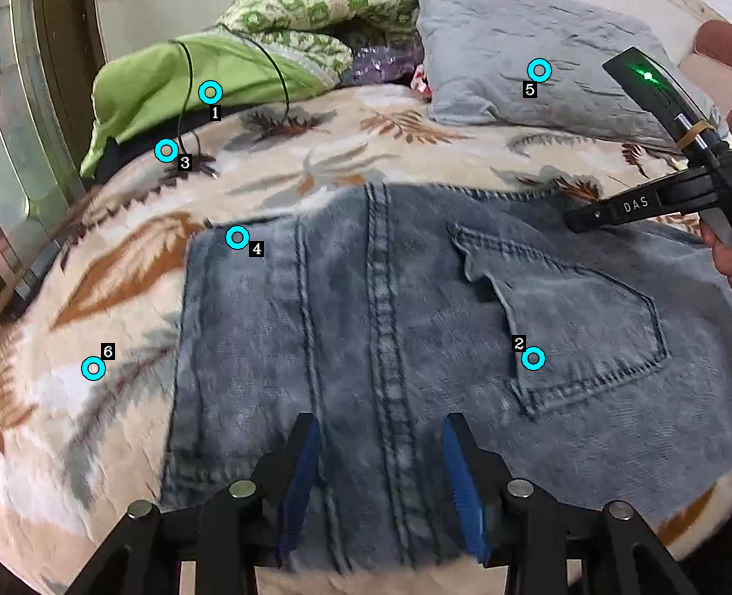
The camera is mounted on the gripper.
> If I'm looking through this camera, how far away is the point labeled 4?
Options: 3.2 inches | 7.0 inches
7.0 inches
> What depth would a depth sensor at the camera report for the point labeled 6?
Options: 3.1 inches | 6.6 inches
6.6 inches
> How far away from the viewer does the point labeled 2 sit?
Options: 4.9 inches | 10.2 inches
4.9 inches
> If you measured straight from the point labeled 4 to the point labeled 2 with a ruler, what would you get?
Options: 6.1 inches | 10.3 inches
6.1 inches
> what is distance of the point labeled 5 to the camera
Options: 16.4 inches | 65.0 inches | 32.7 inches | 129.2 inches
16.4 inches
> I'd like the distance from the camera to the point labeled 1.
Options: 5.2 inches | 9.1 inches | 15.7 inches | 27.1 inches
15.7 inches
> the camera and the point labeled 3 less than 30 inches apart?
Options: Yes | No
Yes
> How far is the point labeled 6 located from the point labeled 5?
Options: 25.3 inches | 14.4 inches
25.3 inches
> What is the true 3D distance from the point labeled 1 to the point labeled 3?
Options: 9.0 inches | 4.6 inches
4.6 inches
